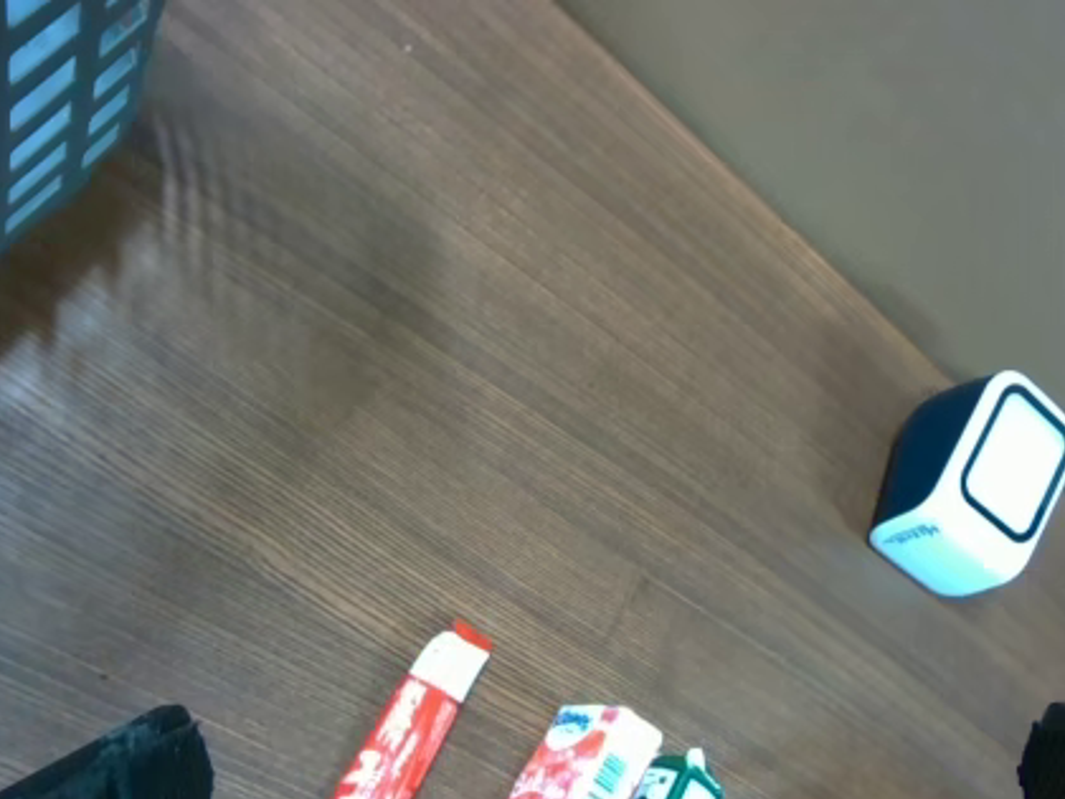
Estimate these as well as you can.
Assuming grippers parked at each side edge of the image and the closer one picks things up, will the right gripper pick up the white barcode scanner?
[A] yes
[B] no
Answer:
[A] yes
Asked to hand over the right-hand one of the two as seen in the picture, which would you give, the white barcode scanner or the long red packet at (391, 764)?
[A] the white barcode scanner
[B] the long red packet
Answer:
[A] the white barcode scanner
For the white barcode scanner and the long red packet at (391, 764) to be equally far from the camera by moving only the long red packet at (391, 764), should the long red packet at (391, 764) go toward the camera or away from the camera?
[A] toward the camera
[B] away from the camera
Answer:
[B] away from the camera
Suppose the white barcode scanner and the long red packet at (391, 764) were aligned directly in front of the lens, one behind the other. Which would be hidden, the white barcode scanner or the long red packet at (391, 764)?
[A] the white barcode scanner
[B] the long red packet
Answer:
[A] the white barcode scanner
